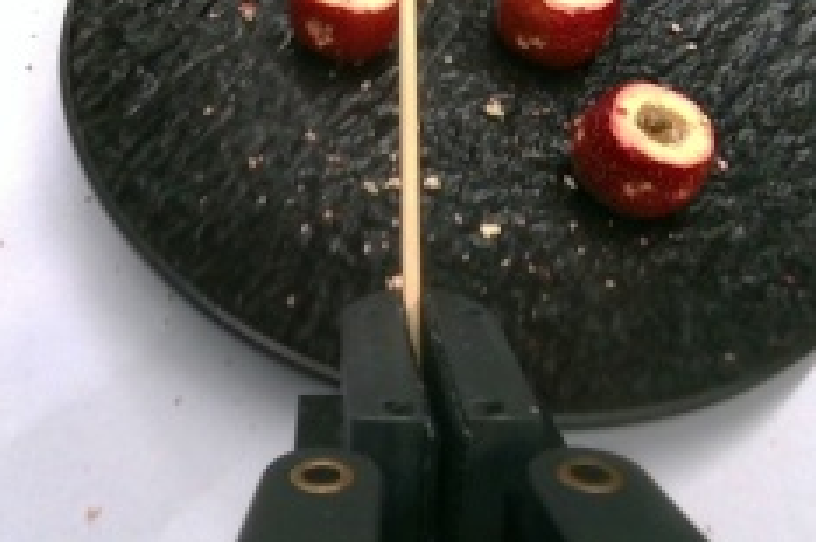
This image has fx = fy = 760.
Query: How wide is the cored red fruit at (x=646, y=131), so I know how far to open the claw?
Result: Somewhere near 3.0 centimeters.
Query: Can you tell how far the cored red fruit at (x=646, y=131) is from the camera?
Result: It's 18.1 centimeters away.
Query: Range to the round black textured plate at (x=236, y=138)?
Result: The depth is 18.2 centimeters.
